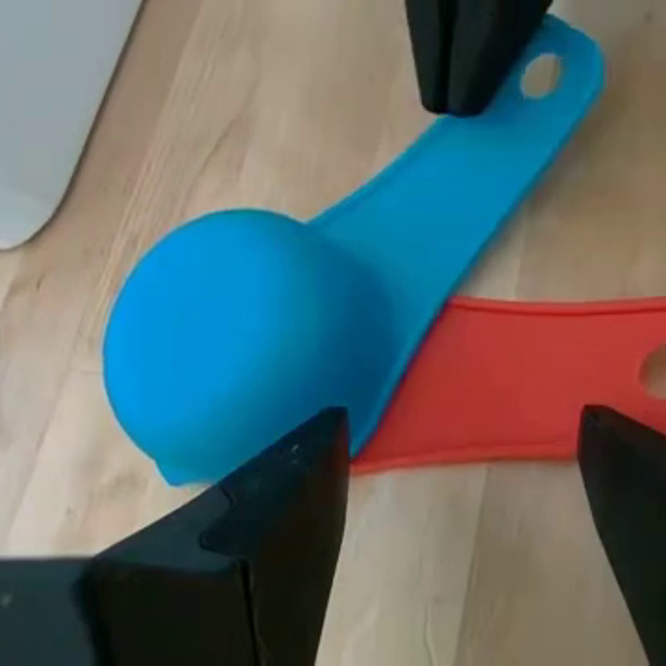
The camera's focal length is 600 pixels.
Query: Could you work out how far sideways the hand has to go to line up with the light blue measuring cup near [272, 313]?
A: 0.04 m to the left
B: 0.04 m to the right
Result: A
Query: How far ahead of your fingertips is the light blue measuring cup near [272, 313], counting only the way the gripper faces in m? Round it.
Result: 0.02 m
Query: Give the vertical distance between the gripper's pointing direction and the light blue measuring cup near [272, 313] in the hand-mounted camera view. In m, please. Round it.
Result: 0.02 m up
